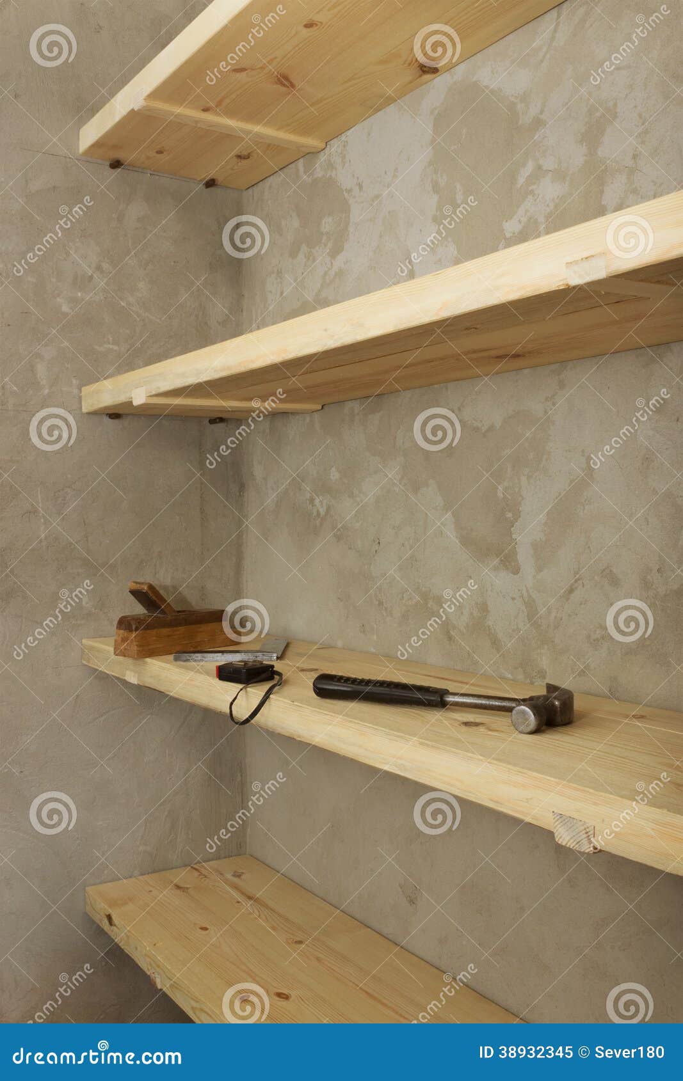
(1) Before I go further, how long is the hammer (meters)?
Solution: approx. 0.28 metres
